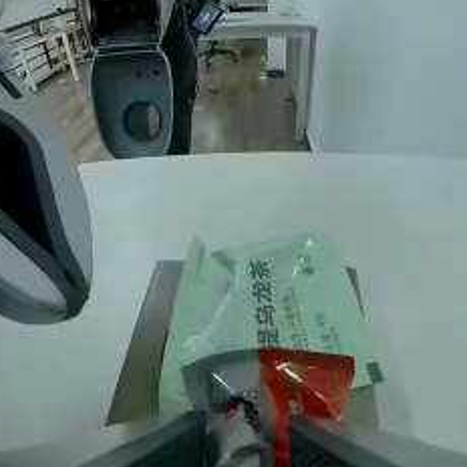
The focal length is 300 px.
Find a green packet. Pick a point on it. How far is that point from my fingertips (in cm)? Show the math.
Where the fingertips would meet: pixel (232, 411), depth: about 10.7 cm
Green packet: pixel (284, 292), depth: about 15.2 cm
Forward = object depth - fingertip depth = 15.2 - 10.7 = 4.5 cm
Right of the fingertips: about 2.4 cm
Down from the fingertips: about -4.1 cm
Straight-line distance = sqrt(forward^2 + right^2 + down^2) = sqrt(4.5^2 + 2.4^2 + (-4.1)^2) = 6.5 cm
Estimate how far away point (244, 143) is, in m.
2.144
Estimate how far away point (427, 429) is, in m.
0.166
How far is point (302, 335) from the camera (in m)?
0.139
